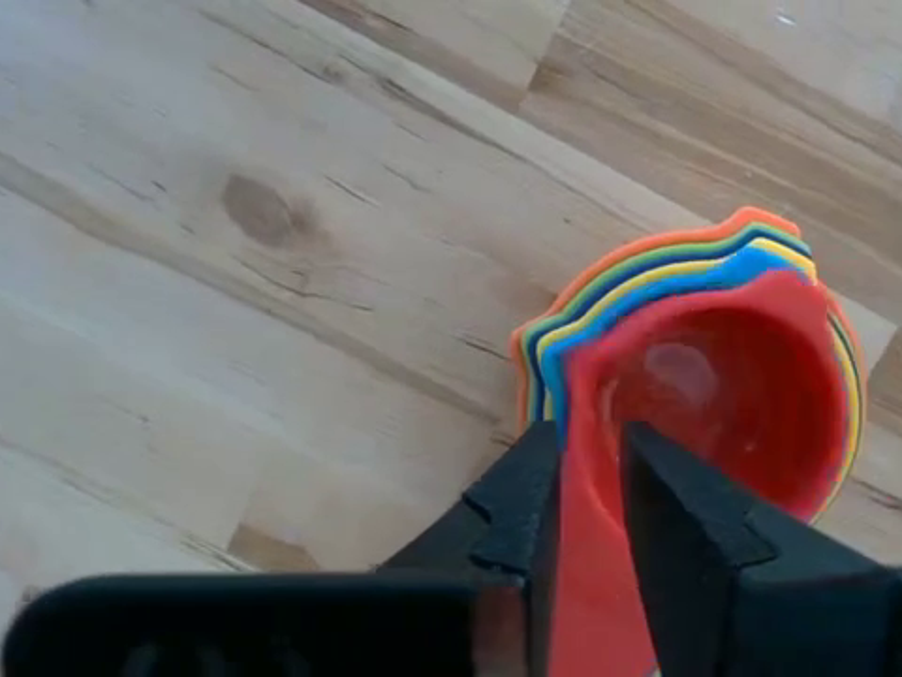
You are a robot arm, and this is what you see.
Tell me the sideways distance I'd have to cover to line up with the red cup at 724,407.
Around 3.6 cm right.
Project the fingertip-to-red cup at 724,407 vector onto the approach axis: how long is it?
4.1 cm more.
